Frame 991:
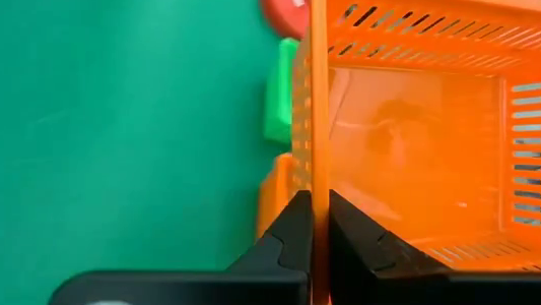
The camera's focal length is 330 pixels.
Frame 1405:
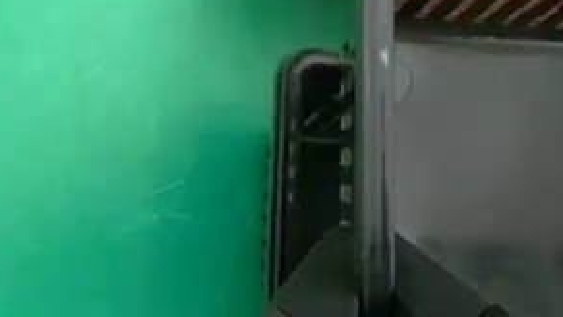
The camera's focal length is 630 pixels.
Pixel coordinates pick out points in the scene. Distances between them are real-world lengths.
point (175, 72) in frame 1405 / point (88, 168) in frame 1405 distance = 4 centimeters
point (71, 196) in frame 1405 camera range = 19 centimeters
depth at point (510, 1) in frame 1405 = 13 centimeters
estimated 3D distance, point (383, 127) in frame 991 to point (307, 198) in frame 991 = 9 centimeters
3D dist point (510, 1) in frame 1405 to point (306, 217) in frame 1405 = 7 centimeters
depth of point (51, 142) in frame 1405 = 19 centimeters
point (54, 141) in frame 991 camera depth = 27 centimeters
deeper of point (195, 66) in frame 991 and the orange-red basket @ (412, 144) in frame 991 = point (195, 66) in frame 991
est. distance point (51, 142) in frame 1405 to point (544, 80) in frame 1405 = 14 centimeters
